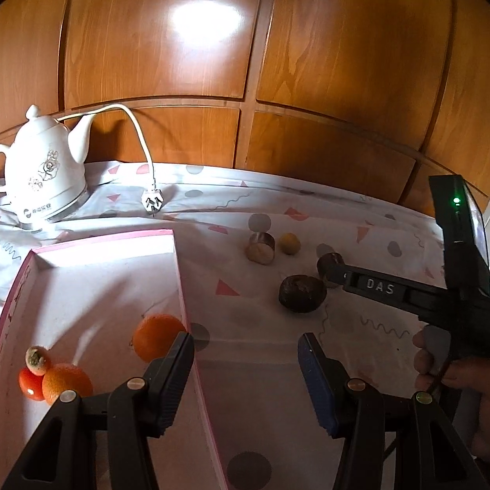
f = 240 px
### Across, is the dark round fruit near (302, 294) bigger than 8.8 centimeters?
No.

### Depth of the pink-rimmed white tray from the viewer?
The camera is 19.9 centimeters from the pink-rimmed white tray.

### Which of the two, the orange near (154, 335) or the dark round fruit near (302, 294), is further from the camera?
The dark round fruit, I'd say.

